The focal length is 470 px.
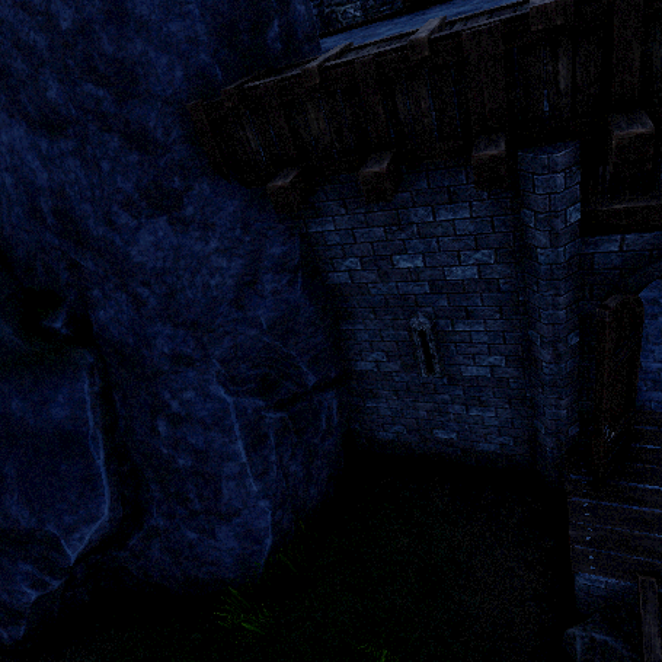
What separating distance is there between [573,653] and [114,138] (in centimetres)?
740

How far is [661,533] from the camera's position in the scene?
518 cm

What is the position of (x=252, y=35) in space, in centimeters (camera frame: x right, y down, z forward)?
(-89, -336, 495)

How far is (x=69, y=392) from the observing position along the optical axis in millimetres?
5960

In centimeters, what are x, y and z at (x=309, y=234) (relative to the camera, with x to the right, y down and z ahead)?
(-26, -116, 546)

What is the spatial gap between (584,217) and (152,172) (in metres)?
4.61

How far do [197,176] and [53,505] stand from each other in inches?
180

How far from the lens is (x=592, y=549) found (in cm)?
524

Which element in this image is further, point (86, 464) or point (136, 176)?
point (86, 464)

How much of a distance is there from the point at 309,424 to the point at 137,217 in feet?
12.0

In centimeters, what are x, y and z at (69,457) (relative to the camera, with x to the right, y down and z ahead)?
(-336, 159, 606)

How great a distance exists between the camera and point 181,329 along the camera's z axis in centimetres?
576

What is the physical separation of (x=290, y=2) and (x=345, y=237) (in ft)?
9.51

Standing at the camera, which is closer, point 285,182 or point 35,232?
point 285,182

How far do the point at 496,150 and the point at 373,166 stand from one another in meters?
1.07

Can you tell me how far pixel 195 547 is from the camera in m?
6.67

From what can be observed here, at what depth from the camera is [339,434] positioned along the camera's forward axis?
23.9ft

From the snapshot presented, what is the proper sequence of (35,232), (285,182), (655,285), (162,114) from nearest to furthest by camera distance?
1. (285,182)
2. (162,114)
3. (35,232)
4. (655,285)

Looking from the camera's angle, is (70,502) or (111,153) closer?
(111,153)

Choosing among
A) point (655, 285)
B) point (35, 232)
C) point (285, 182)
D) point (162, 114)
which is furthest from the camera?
point (655, 285)

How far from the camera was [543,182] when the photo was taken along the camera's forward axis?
13.2ft

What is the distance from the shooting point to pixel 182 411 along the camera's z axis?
6.08 metres

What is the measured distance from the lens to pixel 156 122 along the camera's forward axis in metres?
5.05
